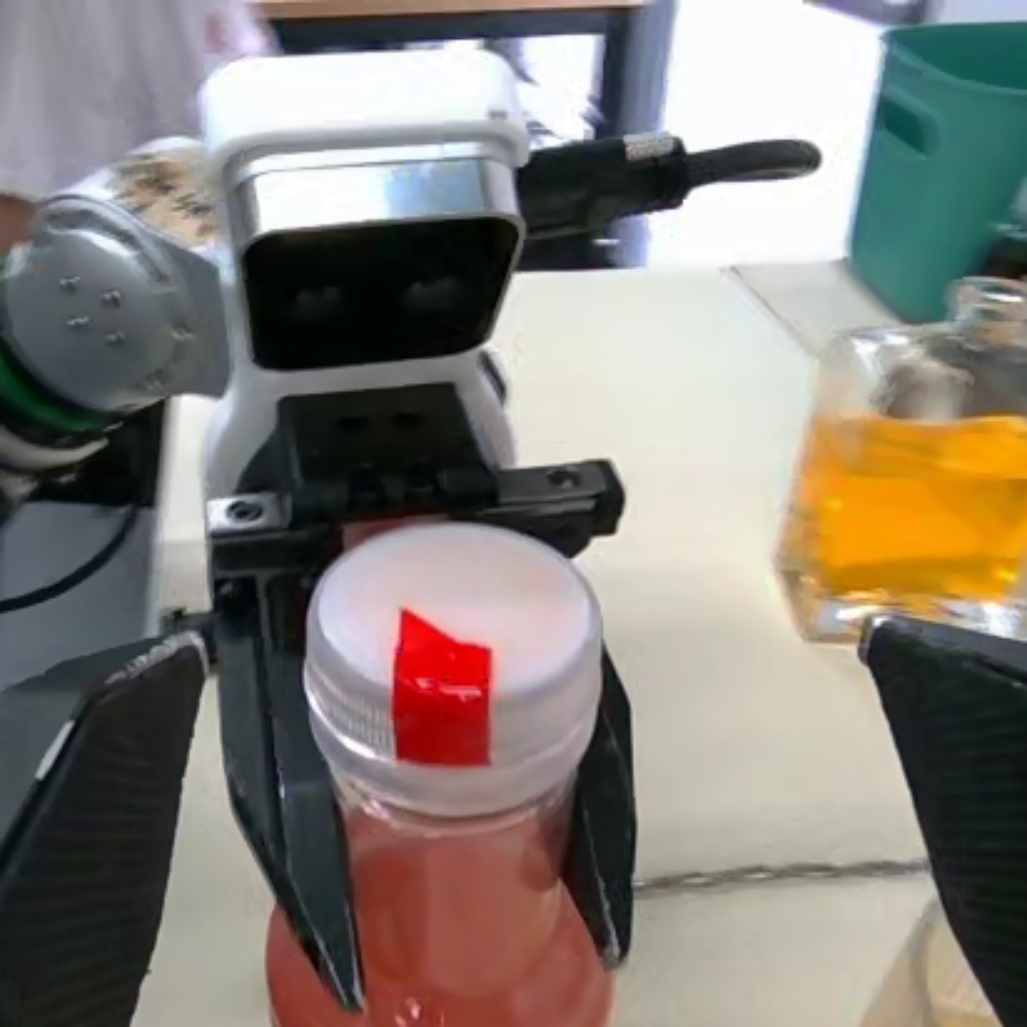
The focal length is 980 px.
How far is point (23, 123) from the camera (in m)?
0.92
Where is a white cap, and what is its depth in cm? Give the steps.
Pixel: (489, 587)
Opposite edges: (308, 663), (599, 677)
Apparent span = √((599 − 308)² + (677 − 663)²) = 291 px
Actual span ≈ 3.3 cm
Distance = focal length × actual span / apparent span = 980 × 3.3 / 291 = 11.1 cm
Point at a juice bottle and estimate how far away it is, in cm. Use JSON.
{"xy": [452, 634], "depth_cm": 10.5}
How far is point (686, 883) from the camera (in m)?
0.32
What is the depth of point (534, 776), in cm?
10.7
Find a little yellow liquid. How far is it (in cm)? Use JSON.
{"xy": [918, 517], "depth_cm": 36.7}
